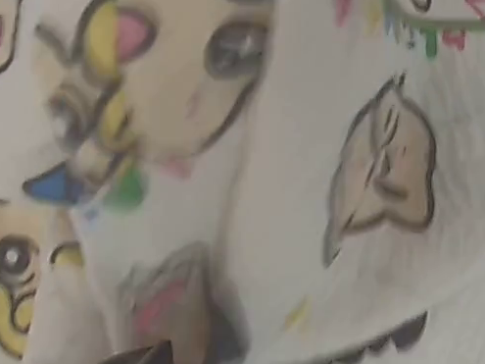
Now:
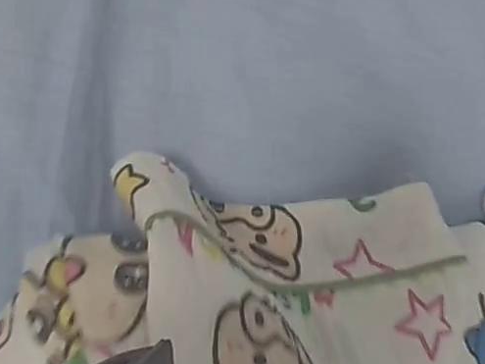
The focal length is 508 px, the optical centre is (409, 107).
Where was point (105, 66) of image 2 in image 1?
out of view
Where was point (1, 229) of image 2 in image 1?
out of view
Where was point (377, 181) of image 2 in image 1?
out of view
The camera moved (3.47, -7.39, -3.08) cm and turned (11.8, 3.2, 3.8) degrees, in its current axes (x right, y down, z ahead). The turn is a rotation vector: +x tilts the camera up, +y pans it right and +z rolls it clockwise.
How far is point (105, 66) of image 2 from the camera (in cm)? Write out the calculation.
Match in image 1: out of view, so can't triangulate
Depth by eye ≈ 17.9 cm
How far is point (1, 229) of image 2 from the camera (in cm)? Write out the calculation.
Match in image 1: out of view, so can't triangulate
Depth by eye ≈ 14.4 cm
